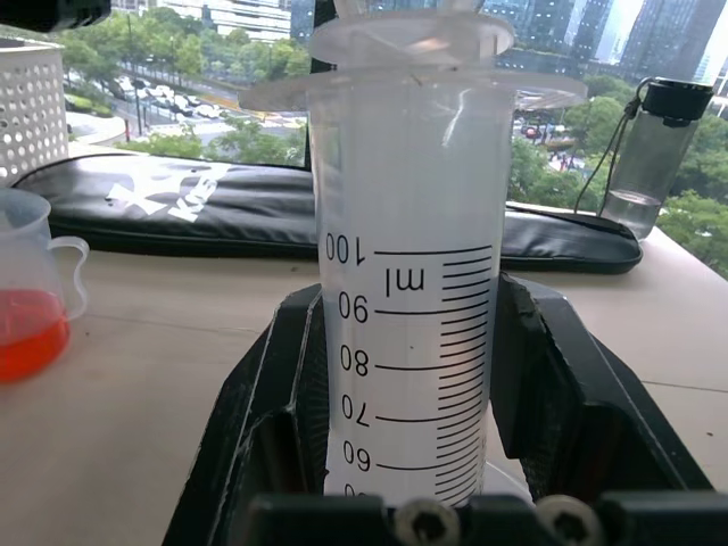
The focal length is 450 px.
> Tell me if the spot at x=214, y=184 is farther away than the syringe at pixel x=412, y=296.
Yep.
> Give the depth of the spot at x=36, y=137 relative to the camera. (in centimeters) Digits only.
42.2
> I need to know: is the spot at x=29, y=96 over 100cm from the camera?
Nope.
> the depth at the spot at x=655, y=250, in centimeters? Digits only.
58.4
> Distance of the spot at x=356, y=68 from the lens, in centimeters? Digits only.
7.3
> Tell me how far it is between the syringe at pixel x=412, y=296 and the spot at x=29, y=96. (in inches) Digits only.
19.1
